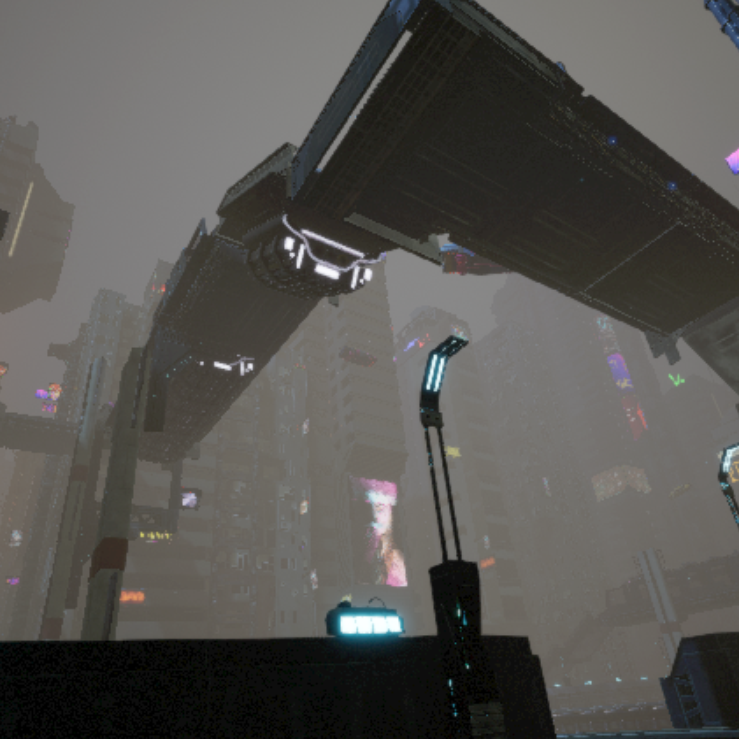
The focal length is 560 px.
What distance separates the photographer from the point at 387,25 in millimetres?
13000

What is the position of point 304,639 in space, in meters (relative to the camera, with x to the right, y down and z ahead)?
(-0.93, 3.83, 7.75)

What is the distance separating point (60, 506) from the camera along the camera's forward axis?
2151 inches

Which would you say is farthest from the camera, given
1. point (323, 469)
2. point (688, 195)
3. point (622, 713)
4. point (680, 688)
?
point (323, 469)

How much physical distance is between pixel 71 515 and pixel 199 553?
1084 inches

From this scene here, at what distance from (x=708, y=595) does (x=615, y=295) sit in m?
53.0

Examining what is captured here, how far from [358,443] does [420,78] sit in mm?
64694

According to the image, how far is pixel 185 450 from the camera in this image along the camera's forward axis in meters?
34.1

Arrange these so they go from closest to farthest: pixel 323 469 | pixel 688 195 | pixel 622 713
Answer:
pixel 688 195 < pixel 622 713 < pixel 323 469

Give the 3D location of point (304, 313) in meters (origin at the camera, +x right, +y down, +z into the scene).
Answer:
(-3.11, -2.63, 26.91)

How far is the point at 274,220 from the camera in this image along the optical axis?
1852 cm

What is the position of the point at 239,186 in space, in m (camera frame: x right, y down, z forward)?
(-4.80, -6.69, 21.14)

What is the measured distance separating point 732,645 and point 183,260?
25.3 metres

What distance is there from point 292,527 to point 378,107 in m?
61.7

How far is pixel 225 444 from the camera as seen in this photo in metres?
67.3

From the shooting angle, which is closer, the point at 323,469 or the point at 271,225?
the point at 271,225

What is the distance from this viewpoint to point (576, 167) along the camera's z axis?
53.8ft

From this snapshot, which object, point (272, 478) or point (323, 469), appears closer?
point (272, 478)

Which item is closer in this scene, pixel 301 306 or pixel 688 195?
pixel 688 195

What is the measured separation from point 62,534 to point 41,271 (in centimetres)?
5258

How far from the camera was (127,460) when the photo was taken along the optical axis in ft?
68.5

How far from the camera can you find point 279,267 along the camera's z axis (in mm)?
18688

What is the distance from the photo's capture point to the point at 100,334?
66109 mm
